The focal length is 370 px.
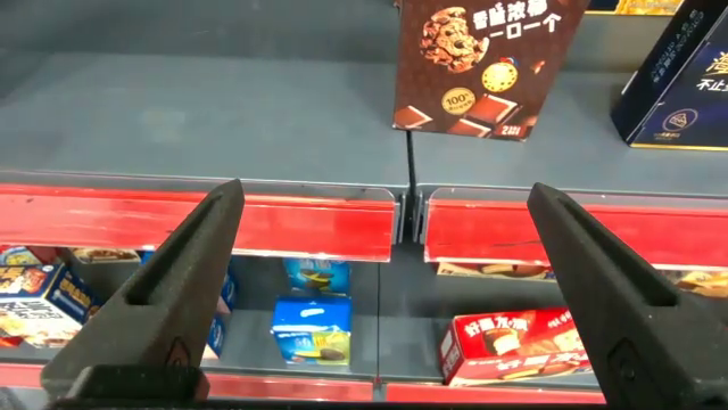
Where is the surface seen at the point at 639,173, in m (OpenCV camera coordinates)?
(0.168, -0.018, 0.223)

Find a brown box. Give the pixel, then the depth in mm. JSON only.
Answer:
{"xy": [484, 63], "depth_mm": 205}

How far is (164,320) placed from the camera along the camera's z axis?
2.82 inches

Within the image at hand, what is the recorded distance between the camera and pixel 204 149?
9.45 inches

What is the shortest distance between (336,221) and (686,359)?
0.173 metres

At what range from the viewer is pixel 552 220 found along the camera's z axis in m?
0.110

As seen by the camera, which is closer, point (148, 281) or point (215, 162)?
point (148, 281)

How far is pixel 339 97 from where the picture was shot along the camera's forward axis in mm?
276

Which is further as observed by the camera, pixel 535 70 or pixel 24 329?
pixel 24 329

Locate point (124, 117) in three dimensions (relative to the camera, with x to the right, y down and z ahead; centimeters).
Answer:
(-16.7, -6.1, 26.1)

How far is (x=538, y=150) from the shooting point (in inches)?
9.32

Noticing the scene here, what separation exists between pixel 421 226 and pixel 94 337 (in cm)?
18.0

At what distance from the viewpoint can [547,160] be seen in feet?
0.759

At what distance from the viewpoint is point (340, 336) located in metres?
0.459

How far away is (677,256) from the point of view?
0.730 feet

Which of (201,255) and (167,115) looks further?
(167,115)

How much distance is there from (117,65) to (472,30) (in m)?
0.285

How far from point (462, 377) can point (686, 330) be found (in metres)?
0.470
